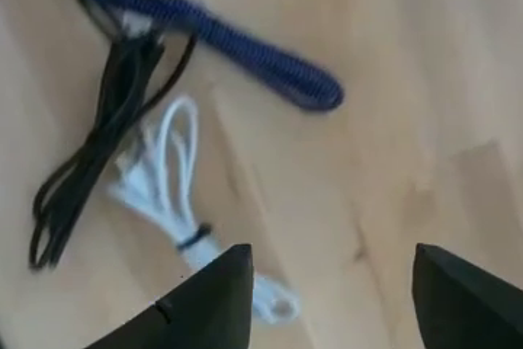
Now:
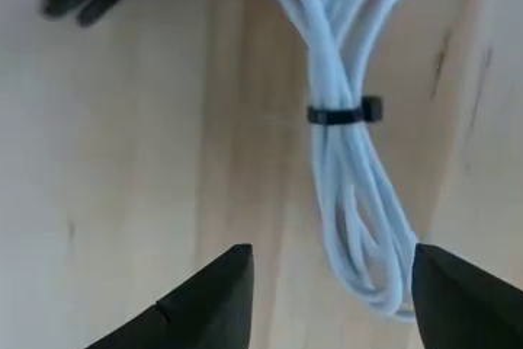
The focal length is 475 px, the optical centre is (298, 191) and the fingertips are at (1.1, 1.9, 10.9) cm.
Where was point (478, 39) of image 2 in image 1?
[244, 165]
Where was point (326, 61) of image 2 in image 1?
[168, 228]
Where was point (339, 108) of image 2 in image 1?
[186, 240]
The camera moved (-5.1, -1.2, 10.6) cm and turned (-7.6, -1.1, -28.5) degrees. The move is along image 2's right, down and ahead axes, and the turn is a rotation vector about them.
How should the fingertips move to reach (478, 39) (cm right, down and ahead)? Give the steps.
In image 1: (244, 165)
Lens distortion: small
Corrected for the turn = (244, 165) rotated by (7.6, 1.1, 28.5) degrees = (287, 83)
Shift in x = 287 - 478 = -191 px
Pixels from centre = 287 - 298 = -11 px
Depth = (focal length * move right - pixels from centre * move ahead) / shift = (475 * (-5.1) - (-11) * 10.6) / (-191) = (-2422.5 - (-116.6)) / (-191) = -2305.9 / (-191) = 12.1 cm
Right of the camera = (x - centre x) * depth / focal length = (478 - 298) * 12.1 / 475 = 4.6 cm
Down from the camera = (y - centre y) * depth / focal length = (39 - 191) * 12.1 / 475 = -3.9 cm
From the fingertips = (right, down, depth) - fingertips = (4.6, -3.9, 12.1) - (1.1, 1.9, 10.9) = (3.5, -5.8, 1.2) cm
Between the fingers? no
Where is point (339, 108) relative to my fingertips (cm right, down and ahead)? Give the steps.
In image 1: (186, 240)
Lens distortion: small
Corrected for the turn = (186, 240) rotated by (7.6, 1.1, 28.5) degrees = (201, 122)
Shift in x = 201 - 339 = -138 px
Pixels from centre = 201 - 298 = -97 px
Depth = (focal length * move right - pixels from centre * move ahead) / shift = (475 * (-5.1) - (-97) * 10.6) / (-138) = (-2422.5 - (-1028.2)) / (-138) = -1394.3 / (-138) = 10.1 cm
Right of the camera = (x - centre x) * depth / focal length = (339 - 298) * 10.1 / 475 = 0.9 cm
Down from the camera = (y - centre y) * depth / focal length = (108 - 191) * 10.1 / 475 = -1.8 cm
From the fingertips = (right, down, depth) - fingertips = (0.9, -1.8, 10.1) - (1.1, 1.9, 10.9) = (-0.2, -3.7, -0.8) cm
Between the fingers? no
